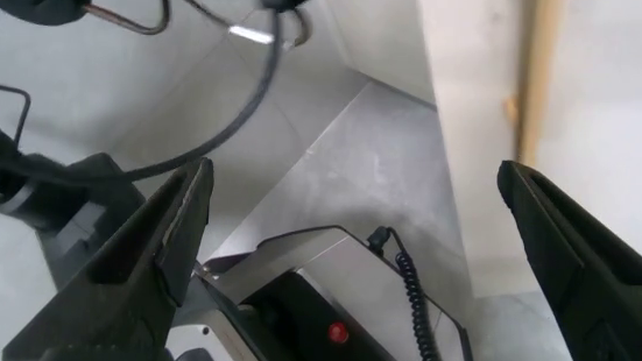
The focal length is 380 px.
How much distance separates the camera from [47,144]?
0.64m

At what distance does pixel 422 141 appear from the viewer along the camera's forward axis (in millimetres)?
910

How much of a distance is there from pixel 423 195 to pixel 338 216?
0.21 meters

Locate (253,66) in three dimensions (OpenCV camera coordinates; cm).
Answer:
(-13.9, -23.6, 79.5)

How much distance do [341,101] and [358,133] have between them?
3.82 inches

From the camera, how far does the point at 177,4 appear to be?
66.3 cm

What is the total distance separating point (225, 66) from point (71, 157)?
31.8cm

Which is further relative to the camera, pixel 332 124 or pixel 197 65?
pixel 332 124

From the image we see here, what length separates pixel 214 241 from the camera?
3.300 ft

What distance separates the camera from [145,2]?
61.3 cm

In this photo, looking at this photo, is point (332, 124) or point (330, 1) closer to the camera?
point (330, 1)

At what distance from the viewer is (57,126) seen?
63.5cm

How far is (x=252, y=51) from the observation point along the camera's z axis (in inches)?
30.51

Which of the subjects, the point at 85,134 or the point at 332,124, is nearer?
the point at 85,134

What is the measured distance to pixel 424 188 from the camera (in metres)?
0.85

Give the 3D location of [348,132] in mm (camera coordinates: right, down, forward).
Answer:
(76, -128, 1014)

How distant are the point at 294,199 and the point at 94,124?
1.587 feet

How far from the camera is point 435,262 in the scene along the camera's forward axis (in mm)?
772

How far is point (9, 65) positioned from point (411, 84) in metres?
0.71

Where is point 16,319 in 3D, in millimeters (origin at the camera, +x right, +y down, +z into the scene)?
(-551, 253, 703)

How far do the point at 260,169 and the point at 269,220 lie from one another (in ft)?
0.45
